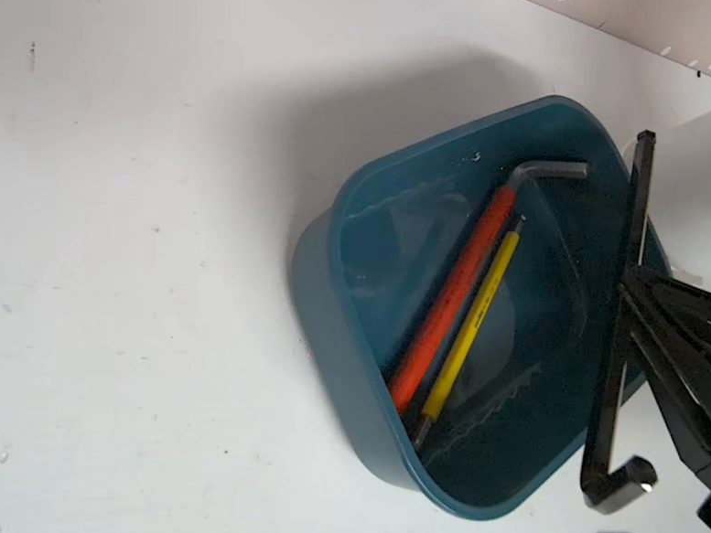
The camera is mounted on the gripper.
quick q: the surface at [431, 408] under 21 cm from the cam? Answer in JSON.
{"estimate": false}

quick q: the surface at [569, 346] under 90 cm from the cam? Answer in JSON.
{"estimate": true}

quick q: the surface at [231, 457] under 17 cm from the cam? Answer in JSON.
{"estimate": false}

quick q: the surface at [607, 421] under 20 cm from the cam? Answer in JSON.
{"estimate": false}

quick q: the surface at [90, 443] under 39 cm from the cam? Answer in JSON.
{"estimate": true}

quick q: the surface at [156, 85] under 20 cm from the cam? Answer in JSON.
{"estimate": false}

